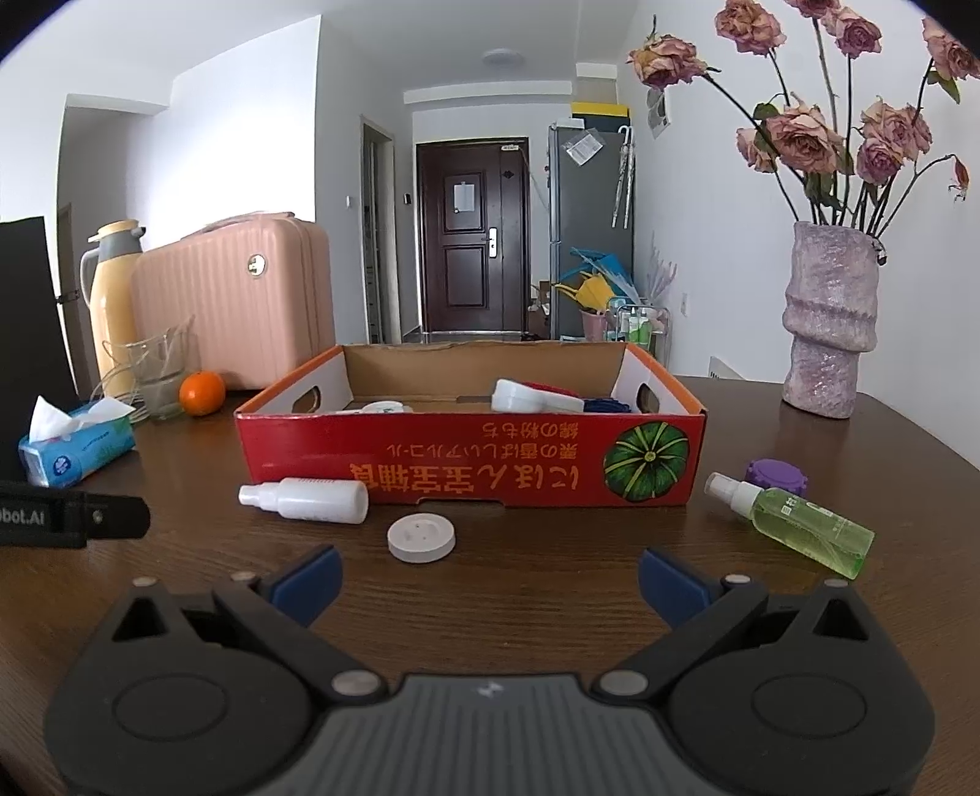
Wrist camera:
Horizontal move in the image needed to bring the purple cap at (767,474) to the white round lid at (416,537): left.
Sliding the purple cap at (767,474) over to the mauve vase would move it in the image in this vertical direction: up.
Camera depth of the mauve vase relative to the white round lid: farther.
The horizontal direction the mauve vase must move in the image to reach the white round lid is left.
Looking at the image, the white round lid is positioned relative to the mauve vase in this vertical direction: down.
